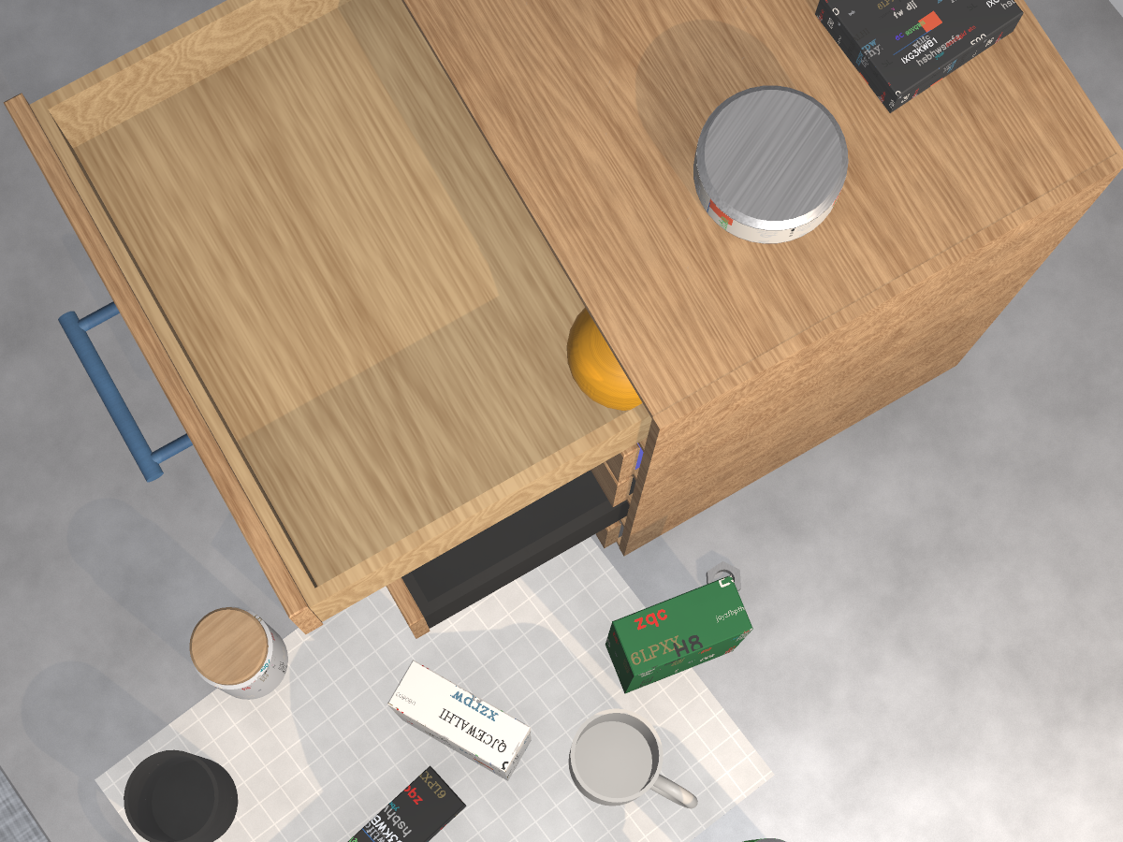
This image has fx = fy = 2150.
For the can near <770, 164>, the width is 0.08 m.
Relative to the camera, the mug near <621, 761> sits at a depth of 1.66 m.
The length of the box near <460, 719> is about 0.10 m.
